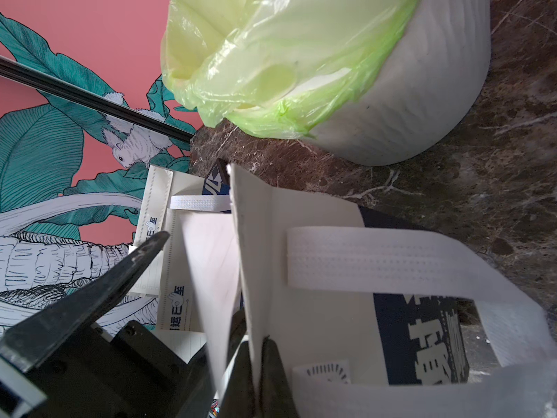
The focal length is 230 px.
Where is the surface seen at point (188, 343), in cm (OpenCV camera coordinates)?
(-9.3, 12.9, 22.9)

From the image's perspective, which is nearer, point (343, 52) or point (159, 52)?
point (343, 52)

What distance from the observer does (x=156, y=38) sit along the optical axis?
56.2 cm

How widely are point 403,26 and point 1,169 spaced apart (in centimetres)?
88.8

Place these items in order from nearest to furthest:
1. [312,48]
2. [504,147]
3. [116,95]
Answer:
[312,48] < [504,147] < [116,95]

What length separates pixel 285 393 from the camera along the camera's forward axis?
65mm

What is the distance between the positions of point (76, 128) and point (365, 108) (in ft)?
2.82

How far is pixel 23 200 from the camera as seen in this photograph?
0.56m

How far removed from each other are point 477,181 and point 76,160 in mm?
932

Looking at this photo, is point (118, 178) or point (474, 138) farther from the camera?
point (118, 178)

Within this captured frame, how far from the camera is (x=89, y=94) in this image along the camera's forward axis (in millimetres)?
697

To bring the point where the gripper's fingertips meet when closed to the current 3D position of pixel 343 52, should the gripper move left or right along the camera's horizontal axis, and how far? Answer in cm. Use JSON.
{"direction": "right", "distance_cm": 5.1}

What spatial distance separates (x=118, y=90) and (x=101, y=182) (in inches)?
10.81

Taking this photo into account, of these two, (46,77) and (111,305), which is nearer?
(111,305)

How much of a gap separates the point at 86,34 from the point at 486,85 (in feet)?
2.60

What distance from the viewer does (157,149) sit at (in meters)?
0.85

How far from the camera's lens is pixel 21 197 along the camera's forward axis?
0.56m

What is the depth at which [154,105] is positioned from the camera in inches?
30.18

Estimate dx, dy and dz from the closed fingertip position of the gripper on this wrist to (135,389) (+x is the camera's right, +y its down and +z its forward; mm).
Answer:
(-79, 51, 40)

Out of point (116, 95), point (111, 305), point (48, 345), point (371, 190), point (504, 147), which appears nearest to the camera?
point (48, 345)

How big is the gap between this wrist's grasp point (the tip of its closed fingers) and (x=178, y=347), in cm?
18.2

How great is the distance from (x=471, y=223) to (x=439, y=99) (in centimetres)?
13.8

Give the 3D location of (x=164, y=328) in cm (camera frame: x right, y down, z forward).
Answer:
(-11.8, 11.5, 22.8)

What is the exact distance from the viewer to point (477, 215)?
0.963 ft

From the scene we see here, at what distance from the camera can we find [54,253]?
58.5cm

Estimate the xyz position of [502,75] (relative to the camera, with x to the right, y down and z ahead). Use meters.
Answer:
(0.254, -0.142, 0.299)

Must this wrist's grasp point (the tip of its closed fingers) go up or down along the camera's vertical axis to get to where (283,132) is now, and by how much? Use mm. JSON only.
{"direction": "up", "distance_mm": 117}
